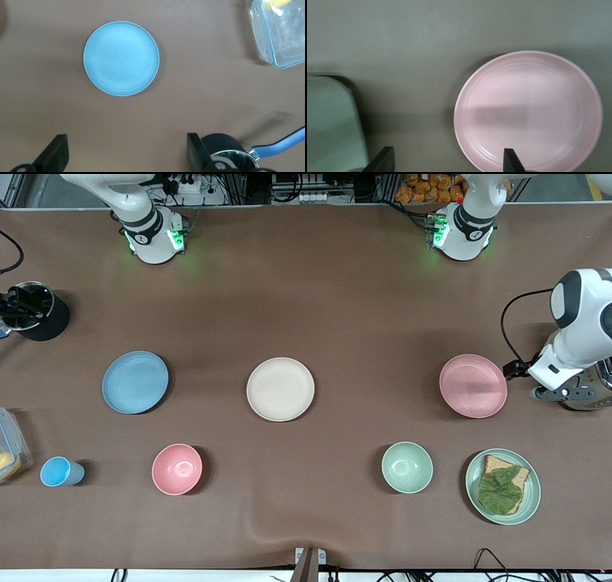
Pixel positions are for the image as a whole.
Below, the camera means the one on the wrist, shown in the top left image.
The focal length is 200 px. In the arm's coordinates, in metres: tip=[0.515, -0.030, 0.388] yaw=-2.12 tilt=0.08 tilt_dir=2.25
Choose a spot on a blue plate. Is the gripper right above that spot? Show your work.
Blue plate: pixel (121, 58)
Going straight down, the gripper lands at: (139, 57)
Gap right in the picture: about -0.051 m
Gap up in the picture: about -0.003 m
Picture right, in the arm's axes = (cos(yaw), sin(yaw)) = (cos(-2.12), sin(-2.12)) = (-0.522, -0.853)
Picture up, in the arm's axes = (-sin(yaw), cos(yaw)) = (0.853, -0.522)
Move = gap right * picture right + gap up * picture up = -0.051 * (-0.522, -0.853) + (-0.003) * (0.853, -0.522) = (0.024, 0.045) m
New position = tip + move = (0.515, -0.030) + (0.024, 0.045) = (0.539, 0.015) m
Length of the move = sqrt(0.024^2 + 0.045^2) = 0.051 m
Lined up (within 0.02 m)? 0.051 >= 0.02, so no
